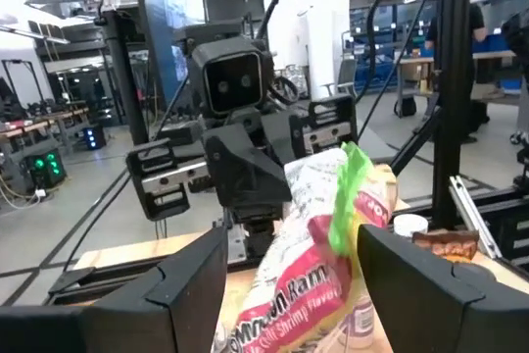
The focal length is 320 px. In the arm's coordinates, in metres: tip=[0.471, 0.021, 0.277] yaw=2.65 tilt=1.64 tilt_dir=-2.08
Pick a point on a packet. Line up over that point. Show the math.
Packet: pixel (308, 284)
Spot straight below the gripper: (293, 254)
Error right in the picture ≈ 0.003 m
Error up in the picture ≈ -0.008 m
Picture right, in the arm's axes = (cos(yaw), sin(yaw)) = (cos(2.65), sin(2.65)) = (-0.882, 0.472)
Picture up, in the arm's axes = (-sin(yaw), cos(yaw)) = (-0.472, -0.882)
Move = error right * picture right + error up * picture up = 0.003 * (-0.882, 0.472) + (-0.008) * (-0.472, -0.882) = (0.001, 0.008) m
Goal = tip + move = (0.471, 0.021) + (0.001, 0.008) = (0.472, 0.029) m
Distance to move = sqrt(0.001^2 + 0.008^2) = 0.008 m
Lined up already (within 0.02 m)? 0.008 < 0.02, so yes
